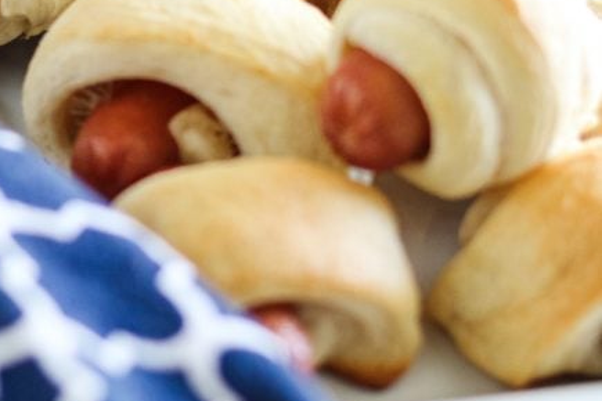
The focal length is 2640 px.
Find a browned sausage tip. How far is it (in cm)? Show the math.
Pixel: (372, 114)
Endpoints: (341, 62), (407, 162)
Apparent size = √((407 - 341)² + (162 - 62)²) = 120 px
Actual size ≈ 1.8 cm
Depth = focal length · actual size / apparent size = 2640 · 1.8 / 120 = 39.6 cm
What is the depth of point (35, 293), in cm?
37.1
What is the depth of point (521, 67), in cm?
39.9
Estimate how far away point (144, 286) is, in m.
0.375
